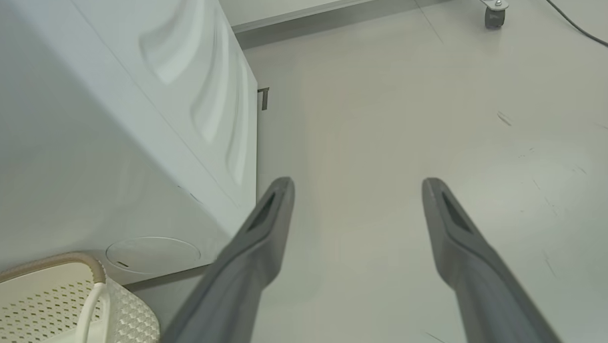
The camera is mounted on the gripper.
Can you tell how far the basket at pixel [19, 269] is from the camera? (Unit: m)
0.385m.
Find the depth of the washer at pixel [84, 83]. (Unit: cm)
22.8cm.
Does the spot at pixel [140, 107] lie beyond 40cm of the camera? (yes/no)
No.
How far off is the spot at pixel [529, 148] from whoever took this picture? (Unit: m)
0.460m.
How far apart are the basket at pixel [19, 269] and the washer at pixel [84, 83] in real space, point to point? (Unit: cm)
28.0cm.
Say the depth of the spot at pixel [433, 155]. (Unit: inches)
19.7in.
